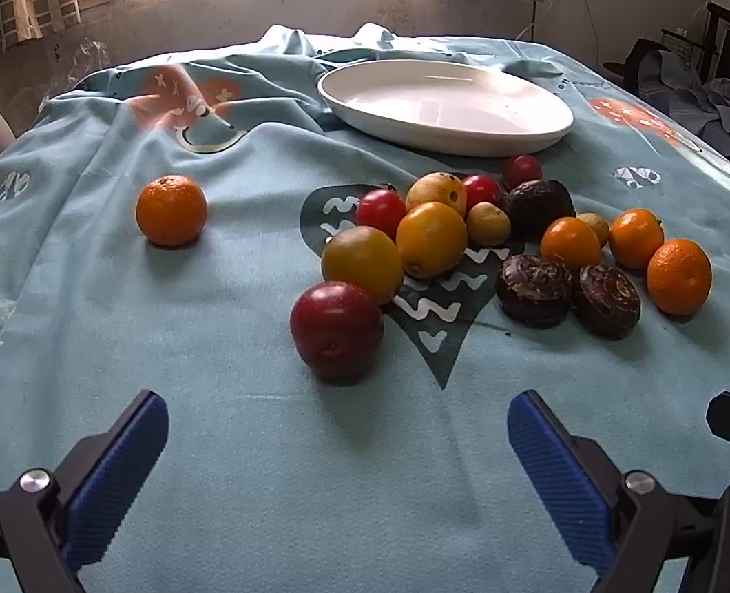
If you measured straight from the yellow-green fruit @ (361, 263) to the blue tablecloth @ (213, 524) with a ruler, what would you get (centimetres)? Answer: Around 12.8 centimeters
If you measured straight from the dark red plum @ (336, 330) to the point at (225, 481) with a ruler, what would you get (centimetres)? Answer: Around 7.2 centimeters
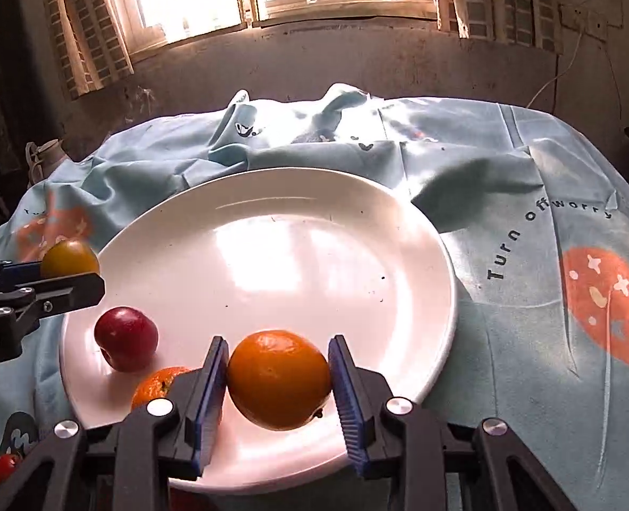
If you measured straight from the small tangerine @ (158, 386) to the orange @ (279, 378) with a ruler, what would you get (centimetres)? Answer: Around 6.9 centimeters
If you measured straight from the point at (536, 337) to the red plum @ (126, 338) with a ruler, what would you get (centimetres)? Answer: Around 23.4 centimeters
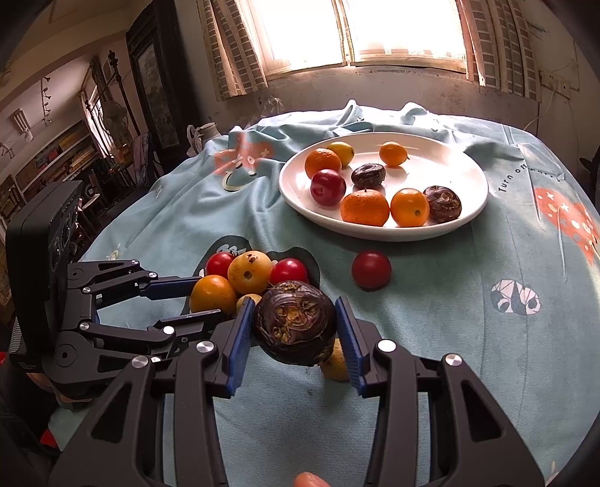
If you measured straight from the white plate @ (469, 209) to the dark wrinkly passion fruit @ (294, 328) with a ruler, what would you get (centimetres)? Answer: Around 18.8 centimeters
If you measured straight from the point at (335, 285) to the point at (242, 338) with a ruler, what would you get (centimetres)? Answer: Around 10.5 centimeters
